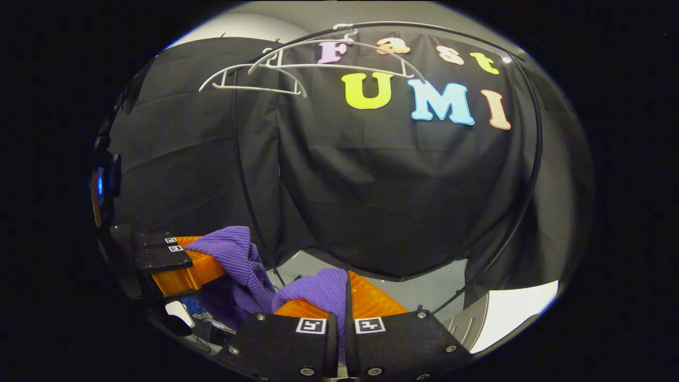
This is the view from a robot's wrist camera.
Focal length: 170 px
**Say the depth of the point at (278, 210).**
The point at (278, 210) sits 101 centimeters from the camera.

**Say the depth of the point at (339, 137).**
The point at (339, 137) sits 86 centimeters from the camera.

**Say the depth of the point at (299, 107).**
The point at (299, 107) sits 89 centimeters from the camera.

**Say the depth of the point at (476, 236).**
The point at (476, 236) sits 77 centimeters from the camera.

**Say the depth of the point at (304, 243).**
The point at (304, 243) sits 118 centimeters from the camera.

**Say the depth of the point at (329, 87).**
The point at (329, 87) sits 82 centimeters from the camera.

